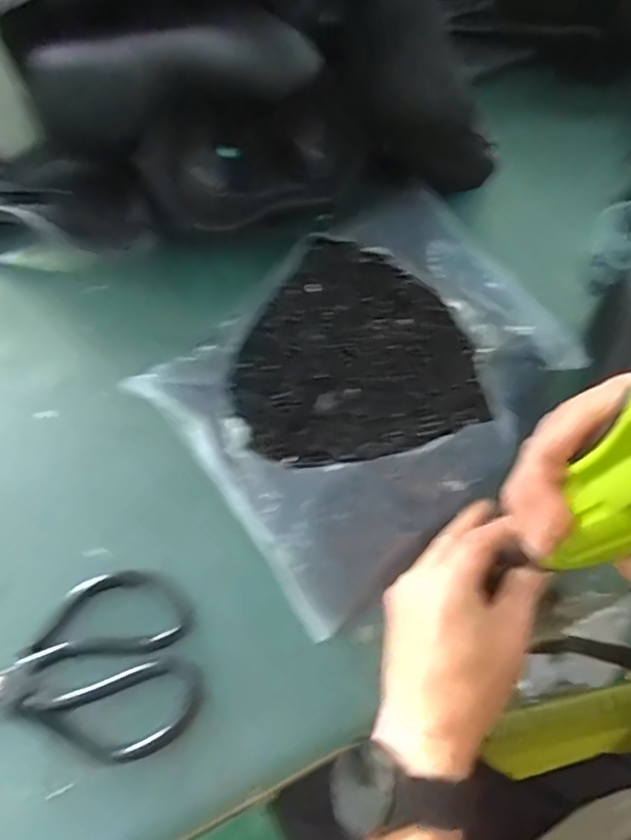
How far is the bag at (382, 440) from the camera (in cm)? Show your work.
Edges: (230, 509), (516, 280)
True size ~ 26.1 cm
Size in pixels = sqrt((516 - 230)**2 + (509 - 280)**2) = 366 px
Focal length ~ 600 px
Distance from the camera = focal length * true size / size in pixels = 600 * 26.1 / 366 = 42.8 cm
